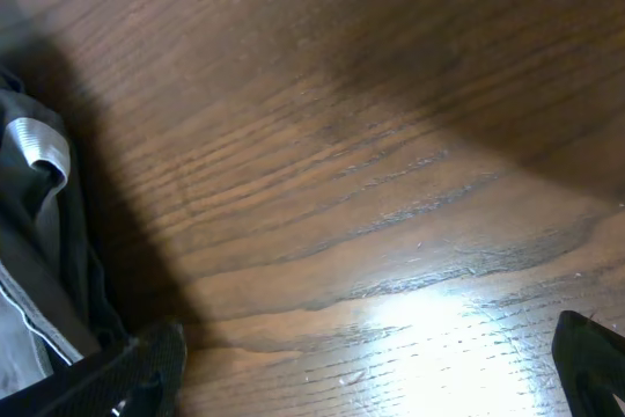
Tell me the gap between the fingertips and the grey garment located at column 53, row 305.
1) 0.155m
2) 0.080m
1)

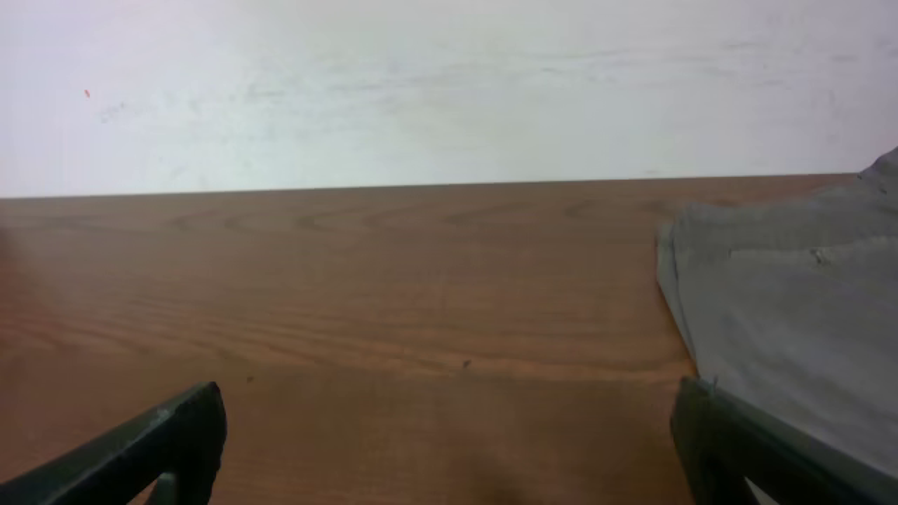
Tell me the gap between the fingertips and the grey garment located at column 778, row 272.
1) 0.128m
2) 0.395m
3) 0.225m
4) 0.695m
2)

